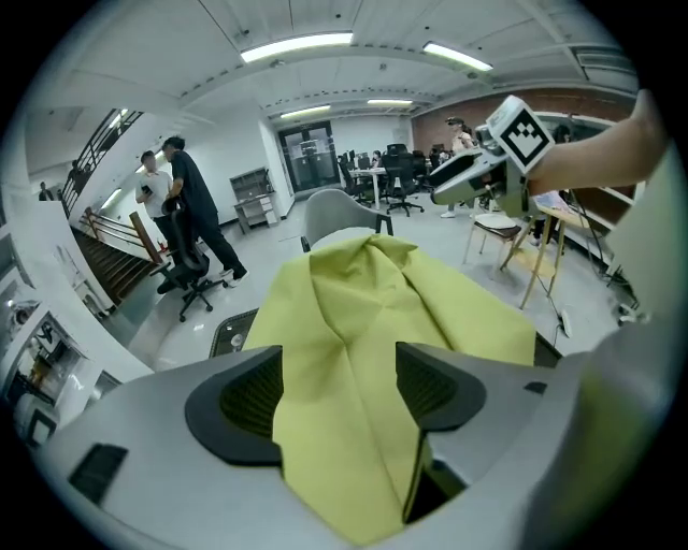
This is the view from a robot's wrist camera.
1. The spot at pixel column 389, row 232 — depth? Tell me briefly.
Roughly 0.87 m.
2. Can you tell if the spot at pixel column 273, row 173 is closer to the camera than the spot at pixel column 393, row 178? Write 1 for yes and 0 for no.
0
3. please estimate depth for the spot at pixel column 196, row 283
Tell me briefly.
1.42 m or so.
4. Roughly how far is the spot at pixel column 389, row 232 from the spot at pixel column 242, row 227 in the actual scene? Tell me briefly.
roughly 3.50 m
